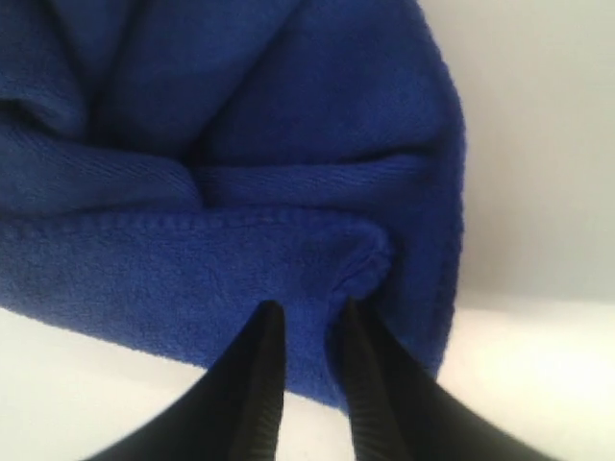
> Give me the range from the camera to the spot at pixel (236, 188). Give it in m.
I'd estimate 0.139 metres.
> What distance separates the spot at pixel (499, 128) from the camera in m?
It's roughly 0.124 metres from the lens.
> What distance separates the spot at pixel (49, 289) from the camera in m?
0.141 metres.
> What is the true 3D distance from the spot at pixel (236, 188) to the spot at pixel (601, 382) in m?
Roughly 0.112 metres.
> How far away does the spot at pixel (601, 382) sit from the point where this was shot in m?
I'd say 0.126 metres.
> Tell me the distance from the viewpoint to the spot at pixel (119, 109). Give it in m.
Roughly 0.132 metres from the viewpoint.
